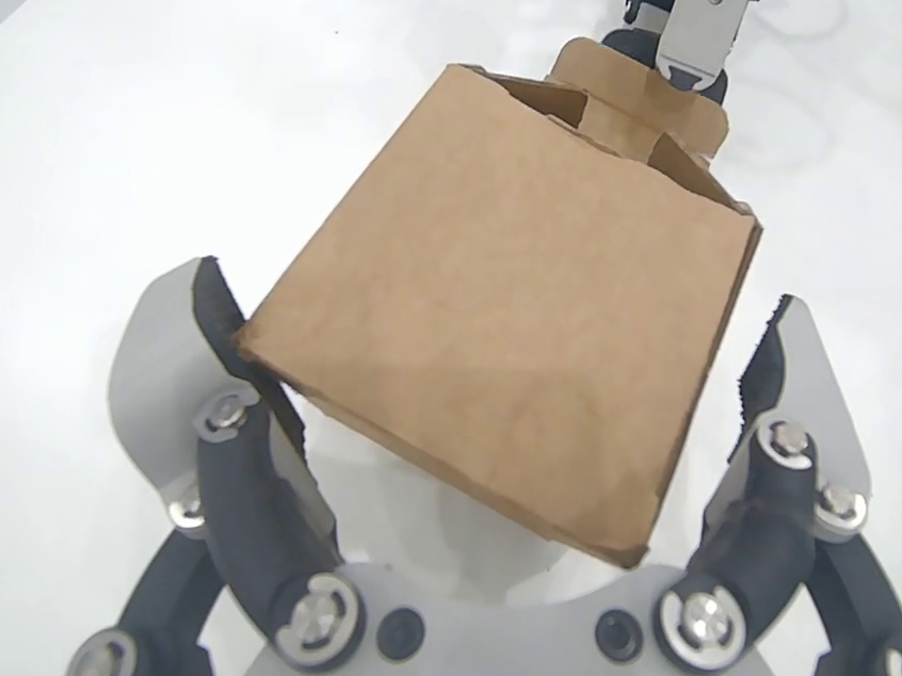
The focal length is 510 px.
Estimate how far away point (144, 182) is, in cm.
18.4
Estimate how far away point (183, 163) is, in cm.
18.9
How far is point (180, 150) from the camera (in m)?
0.19
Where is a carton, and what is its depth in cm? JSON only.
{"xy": [504, 302], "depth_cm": 9.7}
